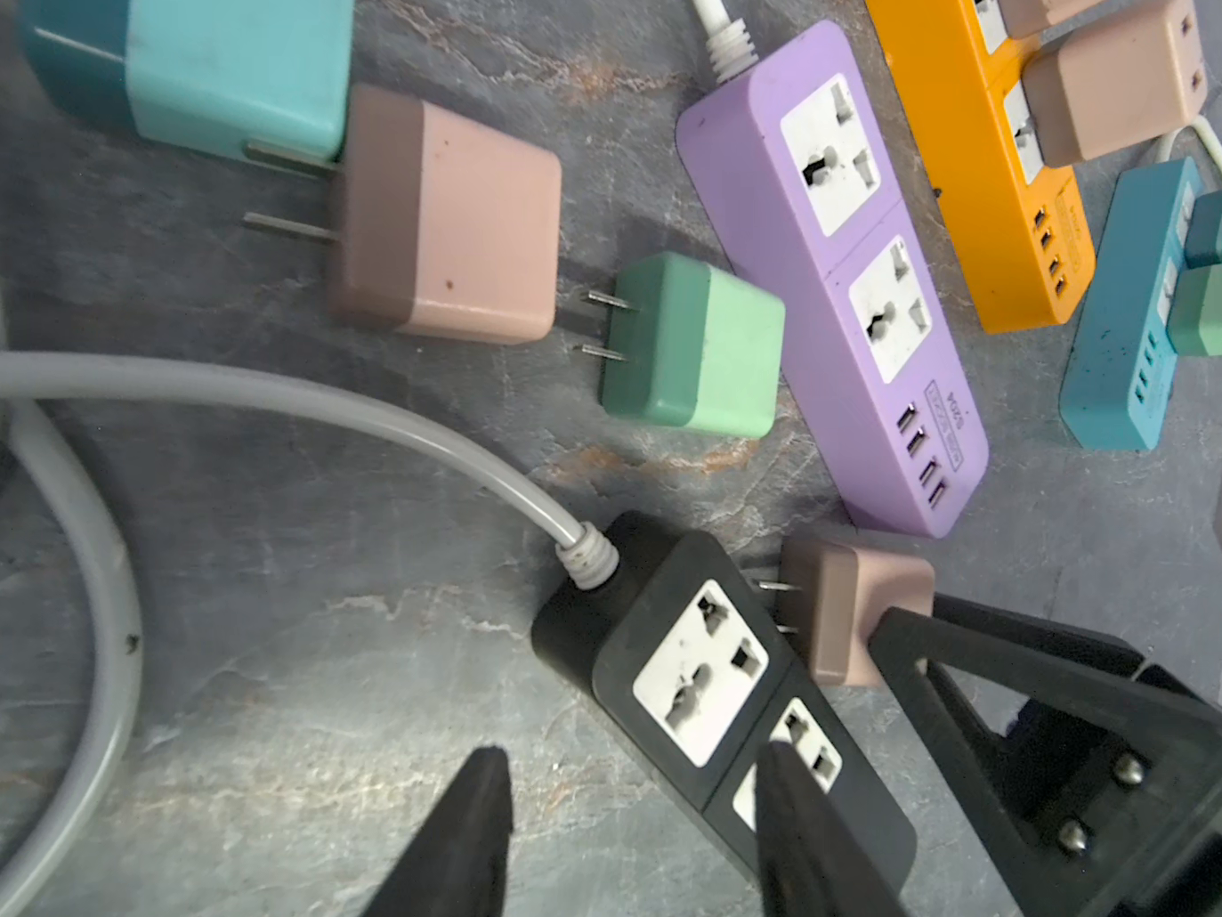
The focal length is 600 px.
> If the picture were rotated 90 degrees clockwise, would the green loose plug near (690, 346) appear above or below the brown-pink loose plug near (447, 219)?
Below.
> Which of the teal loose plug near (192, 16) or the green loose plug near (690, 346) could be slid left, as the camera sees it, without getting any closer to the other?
The teal loose plug.
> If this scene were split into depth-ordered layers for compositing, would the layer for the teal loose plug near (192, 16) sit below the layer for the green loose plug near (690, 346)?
No.
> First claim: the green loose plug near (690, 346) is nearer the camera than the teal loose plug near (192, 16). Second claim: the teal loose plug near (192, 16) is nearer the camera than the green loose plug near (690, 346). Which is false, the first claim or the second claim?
The first claim.
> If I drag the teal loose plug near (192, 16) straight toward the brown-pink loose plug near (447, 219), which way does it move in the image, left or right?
Right.
